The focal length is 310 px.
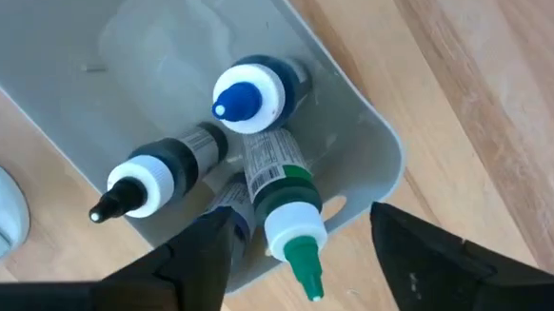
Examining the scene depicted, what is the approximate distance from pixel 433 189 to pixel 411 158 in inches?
1.11

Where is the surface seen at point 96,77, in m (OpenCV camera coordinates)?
(-0.124, -0.054, 0.209)

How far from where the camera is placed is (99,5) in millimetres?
209

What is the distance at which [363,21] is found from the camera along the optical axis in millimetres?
193

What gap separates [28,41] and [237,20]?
122 millimetres

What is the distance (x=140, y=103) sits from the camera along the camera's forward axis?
9.01 inches

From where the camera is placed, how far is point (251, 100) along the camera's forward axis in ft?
0.371

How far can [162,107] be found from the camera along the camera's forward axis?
0.752ft

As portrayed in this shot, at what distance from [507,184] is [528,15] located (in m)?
0.104

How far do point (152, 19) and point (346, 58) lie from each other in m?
0.134

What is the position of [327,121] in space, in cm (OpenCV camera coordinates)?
(3.5, -2.3, 21.2)

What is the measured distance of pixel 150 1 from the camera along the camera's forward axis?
207 mm

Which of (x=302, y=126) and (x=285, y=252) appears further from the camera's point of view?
(x=302, y=126)

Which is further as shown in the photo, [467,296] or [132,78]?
[132,78]

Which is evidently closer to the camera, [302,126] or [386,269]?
[386,269]

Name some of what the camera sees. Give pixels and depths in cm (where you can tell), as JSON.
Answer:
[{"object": "grey tray", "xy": [365, 145]}, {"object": "green-tipped bottle", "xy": [287, 207], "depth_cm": 12.4}]

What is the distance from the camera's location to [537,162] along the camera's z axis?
0.201 meters

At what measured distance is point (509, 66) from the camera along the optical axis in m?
0.188
